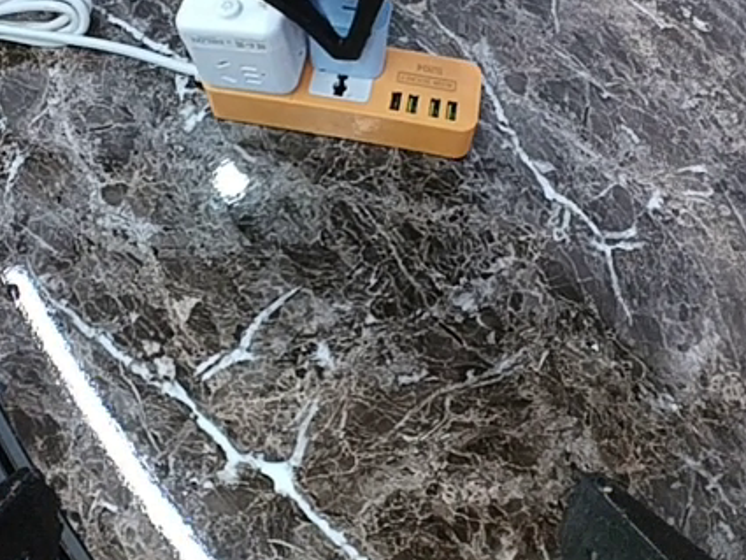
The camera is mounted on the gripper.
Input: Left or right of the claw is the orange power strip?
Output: Right.
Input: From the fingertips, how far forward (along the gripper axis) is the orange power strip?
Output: Around 25.4 cm.
